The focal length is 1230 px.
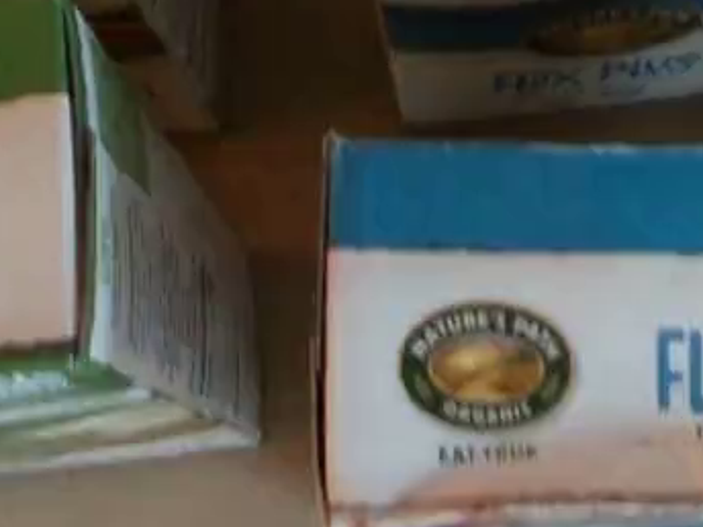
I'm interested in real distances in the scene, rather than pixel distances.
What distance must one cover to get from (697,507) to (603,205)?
53mm

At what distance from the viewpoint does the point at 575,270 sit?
0.205m

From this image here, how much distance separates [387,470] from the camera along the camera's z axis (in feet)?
0.651

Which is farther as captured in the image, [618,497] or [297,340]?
[297,340]

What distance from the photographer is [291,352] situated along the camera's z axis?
15.91 inches

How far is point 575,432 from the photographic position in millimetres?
200

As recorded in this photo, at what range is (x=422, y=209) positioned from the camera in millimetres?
207

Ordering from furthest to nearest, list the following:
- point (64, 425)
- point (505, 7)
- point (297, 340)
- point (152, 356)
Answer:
point (297, 340) > point (505, 7) > point (64, 425) > point (152, 356)

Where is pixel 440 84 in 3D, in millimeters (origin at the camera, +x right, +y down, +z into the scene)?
(27, -54, 373)

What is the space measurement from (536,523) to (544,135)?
237 mm

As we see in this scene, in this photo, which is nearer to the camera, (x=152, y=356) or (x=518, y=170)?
(x=518, y=170)

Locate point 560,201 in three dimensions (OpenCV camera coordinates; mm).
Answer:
(35, -11, 207)

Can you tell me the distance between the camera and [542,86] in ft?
1.251

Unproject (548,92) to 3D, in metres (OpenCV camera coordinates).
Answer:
(0.062, -0.054, 0.387)

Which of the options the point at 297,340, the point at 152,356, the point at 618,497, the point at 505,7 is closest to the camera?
the point at 618,497

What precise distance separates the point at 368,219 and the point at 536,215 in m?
0.028

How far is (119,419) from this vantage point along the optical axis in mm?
275

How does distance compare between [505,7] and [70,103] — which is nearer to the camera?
[70,103]

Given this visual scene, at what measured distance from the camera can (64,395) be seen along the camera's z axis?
22.8cm

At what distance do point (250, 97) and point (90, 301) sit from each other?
0.733 feet

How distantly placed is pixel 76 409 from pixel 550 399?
3.87 inches

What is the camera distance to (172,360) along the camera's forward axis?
10.49 inches

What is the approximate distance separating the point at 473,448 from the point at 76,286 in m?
0.070
